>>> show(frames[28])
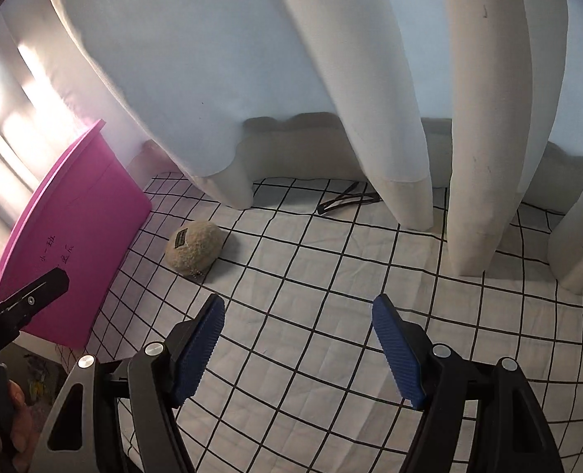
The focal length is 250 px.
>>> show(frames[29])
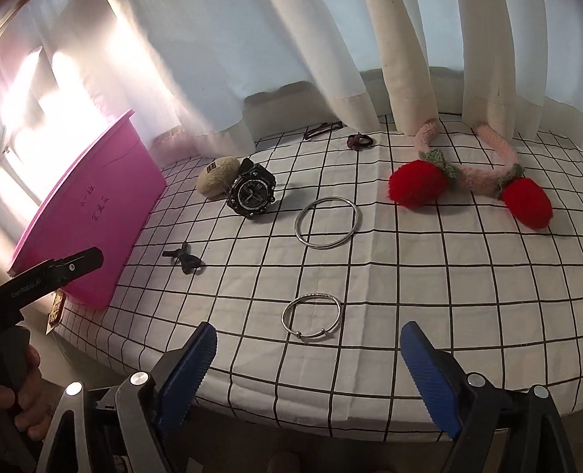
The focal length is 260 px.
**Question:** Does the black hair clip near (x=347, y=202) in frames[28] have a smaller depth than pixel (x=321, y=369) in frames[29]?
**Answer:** No

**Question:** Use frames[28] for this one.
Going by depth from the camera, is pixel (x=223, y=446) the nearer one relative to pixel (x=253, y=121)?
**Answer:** Yes

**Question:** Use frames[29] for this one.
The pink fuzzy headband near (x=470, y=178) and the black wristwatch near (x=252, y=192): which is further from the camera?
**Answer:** The black wristwatch

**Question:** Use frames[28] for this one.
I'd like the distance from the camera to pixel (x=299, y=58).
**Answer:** 19.1 centimeters

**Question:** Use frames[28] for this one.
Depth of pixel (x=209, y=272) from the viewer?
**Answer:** 28.7 centimeters

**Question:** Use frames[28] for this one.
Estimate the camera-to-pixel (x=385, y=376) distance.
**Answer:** 17.1 centimeters

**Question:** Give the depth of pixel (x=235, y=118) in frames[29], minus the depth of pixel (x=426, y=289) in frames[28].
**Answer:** 19.6 centimeters

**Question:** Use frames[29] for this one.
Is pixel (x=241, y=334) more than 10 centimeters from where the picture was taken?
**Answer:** Yes

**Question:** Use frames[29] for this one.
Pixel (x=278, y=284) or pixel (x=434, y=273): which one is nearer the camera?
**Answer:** Pixel (x=434, y=273)

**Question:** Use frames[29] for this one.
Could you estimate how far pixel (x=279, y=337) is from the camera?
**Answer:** 21.8 centimeters

